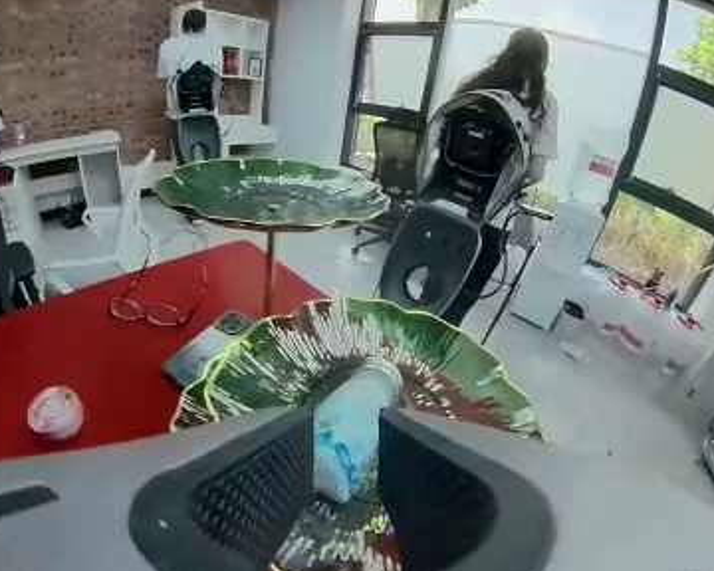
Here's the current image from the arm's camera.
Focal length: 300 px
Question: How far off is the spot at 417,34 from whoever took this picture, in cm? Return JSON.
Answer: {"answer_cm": 225.5}

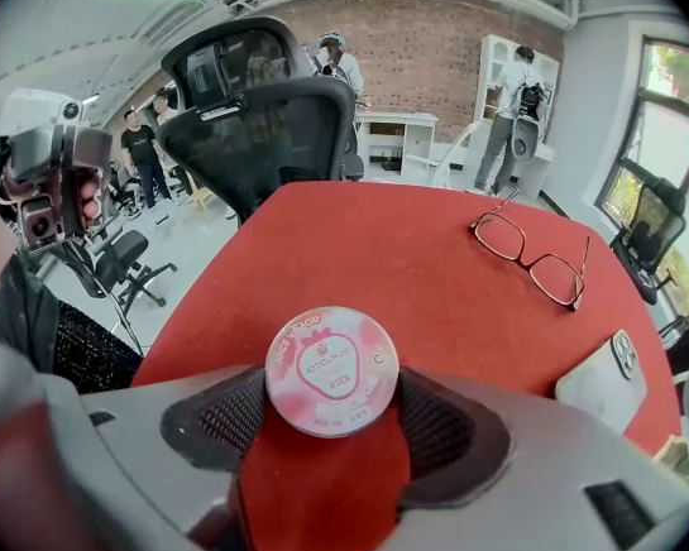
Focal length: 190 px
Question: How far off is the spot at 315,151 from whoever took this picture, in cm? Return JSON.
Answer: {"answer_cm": 45.2}

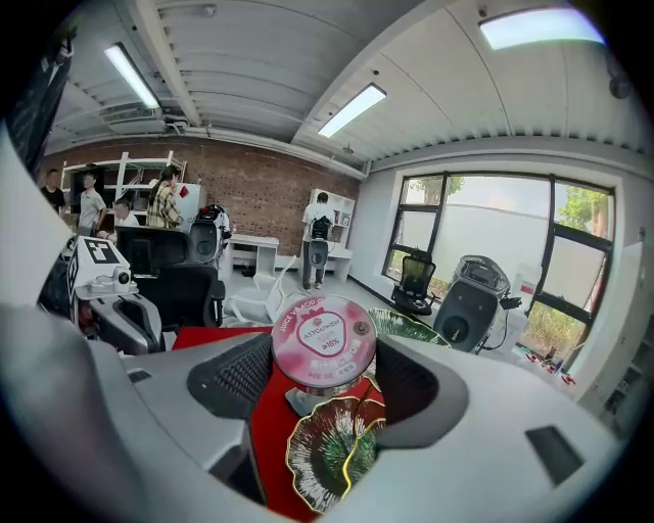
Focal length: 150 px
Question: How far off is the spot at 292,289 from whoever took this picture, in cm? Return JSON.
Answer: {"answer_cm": 276.1}

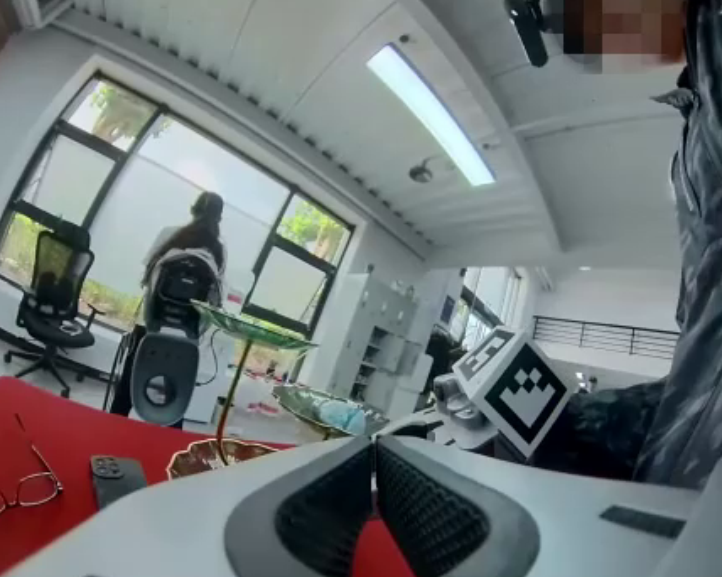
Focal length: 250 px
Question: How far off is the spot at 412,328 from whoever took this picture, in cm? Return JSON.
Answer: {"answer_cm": 338.9}

